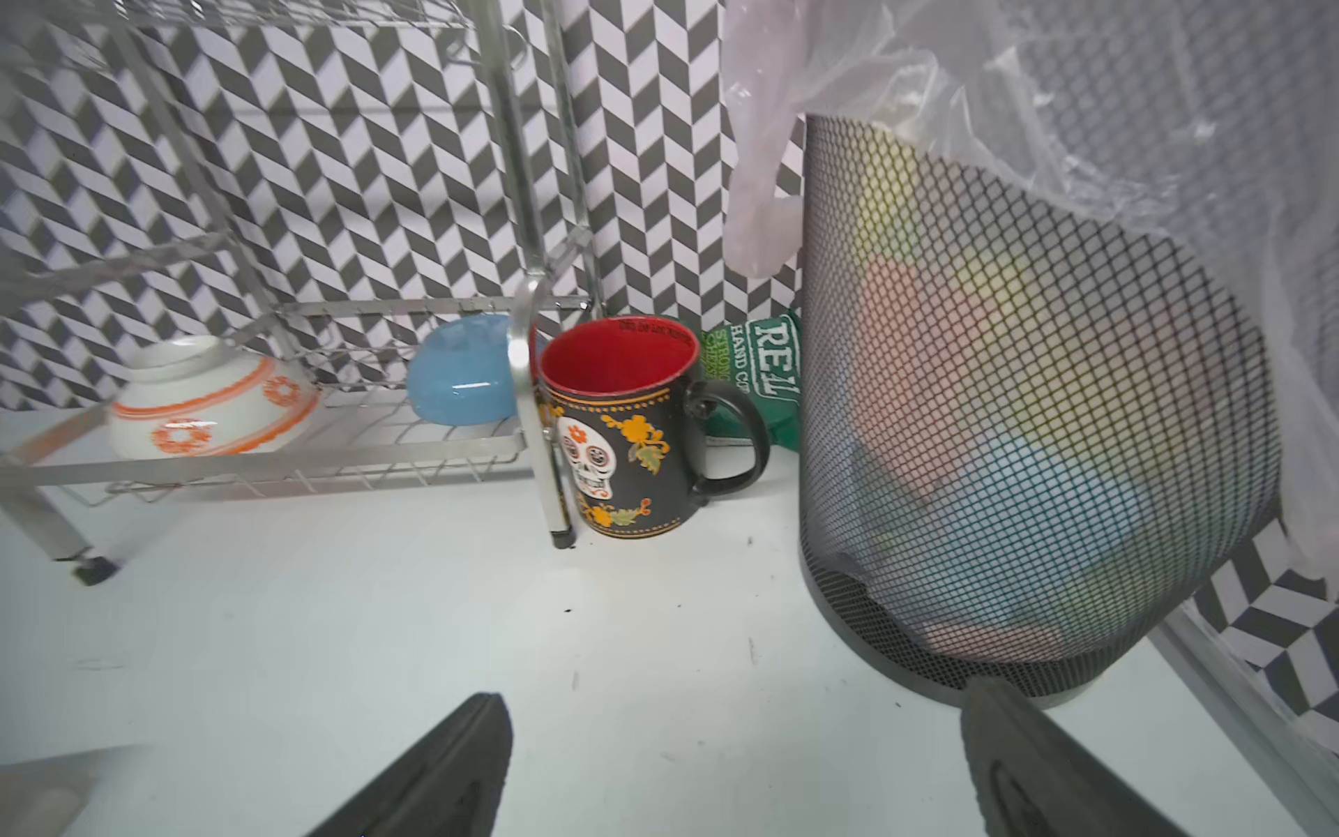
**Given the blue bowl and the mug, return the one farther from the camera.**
The blue bowl

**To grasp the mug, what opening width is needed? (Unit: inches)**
Around 4.3 inches

